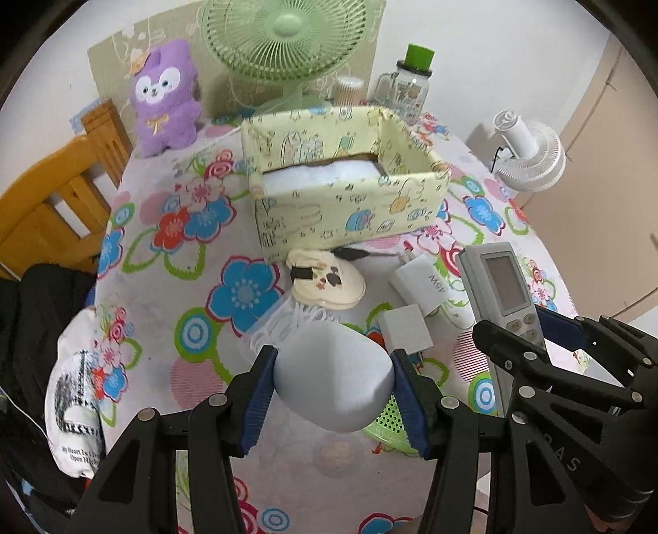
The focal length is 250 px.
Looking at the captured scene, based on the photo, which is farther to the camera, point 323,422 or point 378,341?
point 378,341

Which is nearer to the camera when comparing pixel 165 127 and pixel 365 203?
pixel 365 203

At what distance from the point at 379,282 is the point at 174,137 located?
42.3 cm

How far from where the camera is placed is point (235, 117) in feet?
1.323

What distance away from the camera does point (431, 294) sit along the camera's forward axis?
23.8 cm

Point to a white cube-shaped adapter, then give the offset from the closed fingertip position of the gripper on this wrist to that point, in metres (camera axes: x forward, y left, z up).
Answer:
(405,328), offset (0.092, -0.068, -0.004)

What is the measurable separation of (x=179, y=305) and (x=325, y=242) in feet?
0.555

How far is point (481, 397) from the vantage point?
0.220 m

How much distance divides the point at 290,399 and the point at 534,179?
0.845m

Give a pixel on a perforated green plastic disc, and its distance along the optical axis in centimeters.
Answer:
[391, 418], 20.0 centimeters

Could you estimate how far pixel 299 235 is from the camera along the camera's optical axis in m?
0.229

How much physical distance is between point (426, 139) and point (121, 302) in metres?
0.577

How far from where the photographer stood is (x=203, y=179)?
12.47 inches

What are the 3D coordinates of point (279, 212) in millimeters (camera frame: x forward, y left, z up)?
(194, 42, 60)

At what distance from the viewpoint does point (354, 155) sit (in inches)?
13.36

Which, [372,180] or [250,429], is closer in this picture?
[250,429]

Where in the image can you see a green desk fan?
(284, 37)

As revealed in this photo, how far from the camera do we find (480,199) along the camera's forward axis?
0.358 m

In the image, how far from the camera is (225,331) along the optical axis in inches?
8.98

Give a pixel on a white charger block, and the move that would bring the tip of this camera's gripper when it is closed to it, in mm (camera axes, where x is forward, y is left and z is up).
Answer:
(423, 283), offset (112, -93, 38)

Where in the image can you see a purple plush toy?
[166,98]

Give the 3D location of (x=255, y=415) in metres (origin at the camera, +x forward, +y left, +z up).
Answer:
(0.076, 0.026, -0.044)
